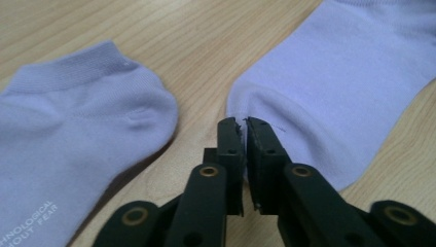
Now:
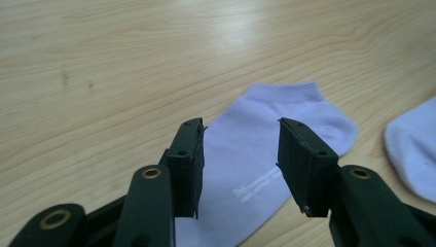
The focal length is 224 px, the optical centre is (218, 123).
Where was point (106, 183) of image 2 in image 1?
out of view
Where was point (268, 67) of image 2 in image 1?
[64, 30]
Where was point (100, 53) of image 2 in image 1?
out of view
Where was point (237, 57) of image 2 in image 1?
[12, 23]
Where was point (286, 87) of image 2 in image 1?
[61, 63]
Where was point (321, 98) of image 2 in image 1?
[130, 64]
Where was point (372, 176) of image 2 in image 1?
on the gripper
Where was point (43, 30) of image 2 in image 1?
out of view
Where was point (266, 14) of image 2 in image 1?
out of view
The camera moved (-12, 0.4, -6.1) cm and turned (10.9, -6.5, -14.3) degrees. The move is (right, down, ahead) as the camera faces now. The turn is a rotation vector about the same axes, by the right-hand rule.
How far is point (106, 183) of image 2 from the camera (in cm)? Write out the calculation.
Same point in image 1: out of view, so can't triangulate
Depth ≈ 15.6 cm
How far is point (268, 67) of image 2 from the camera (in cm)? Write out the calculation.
Same point in image 1: (64, 30)
Lens distortion: small
Corrected for the turn = (64, 30) rotated by (-10.9, 6.5, 14.3) degrees = (126, 53)
Shift in x = 126 - 268 = -142 px
Pixels from centre = 126 - 218 = -92 px
Depth = (focal length × move right - pixels from centre × move ahead) / shift = (224 × (-12) - (-92) × (-6.1)) / (-142) = (-2688 - 561.2) / (-142) = -3249.2 / (-142) = 22.9 cm
